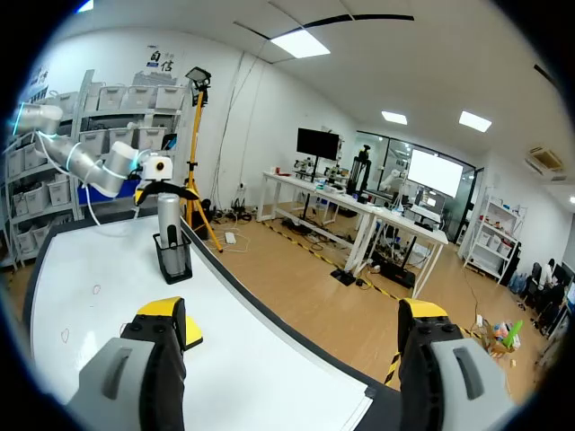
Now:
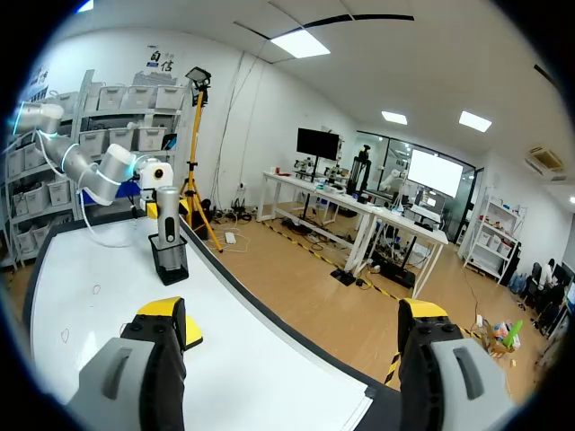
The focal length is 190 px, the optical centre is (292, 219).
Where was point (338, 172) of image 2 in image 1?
[338, 172]
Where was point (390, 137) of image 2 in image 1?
[390, 137]
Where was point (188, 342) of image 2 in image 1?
[188, 342]
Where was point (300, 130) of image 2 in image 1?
[300, 130]
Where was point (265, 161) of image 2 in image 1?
[265, 161]
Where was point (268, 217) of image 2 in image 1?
[268, 217]
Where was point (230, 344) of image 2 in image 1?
[230, 344]
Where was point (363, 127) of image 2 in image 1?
[363, 127]
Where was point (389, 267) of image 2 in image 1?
[389, 267]
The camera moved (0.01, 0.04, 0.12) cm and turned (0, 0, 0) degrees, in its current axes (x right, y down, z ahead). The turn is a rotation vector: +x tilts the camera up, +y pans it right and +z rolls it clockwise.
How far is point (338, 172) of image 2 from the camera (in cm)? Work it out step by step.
Same point in image 1: (338, 172)
Lens distortion: small
Corrected for the turn = (338, 172) rotated by (0, 0, 0) degrees = (338, 172)
Disparity in x = 338 - 338 = 0 px, too small to triangulate
Depth ≈ 278.9 cm
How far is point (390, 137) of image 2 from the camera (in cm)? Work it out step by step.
Same point in image 1: (390, 137)
Lens distortion: too large to triangulate
Depth ≈ 467.2 cm
